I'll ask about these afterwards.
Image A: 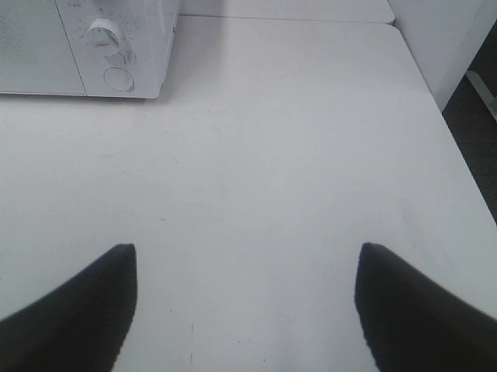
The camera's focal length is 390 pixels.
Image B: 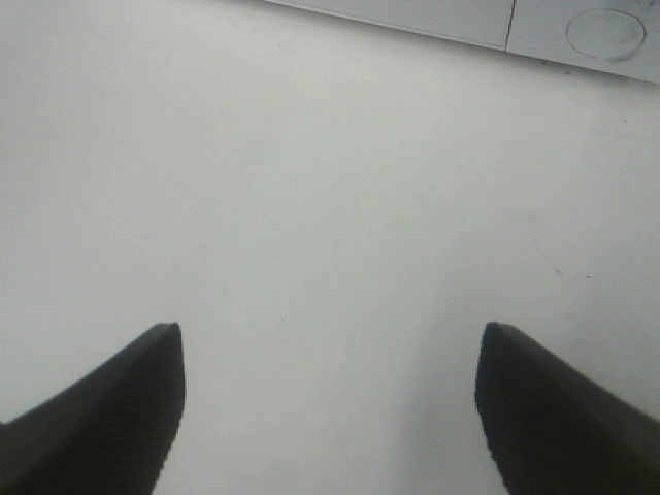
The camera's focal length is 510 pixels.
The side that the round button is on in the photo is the right.
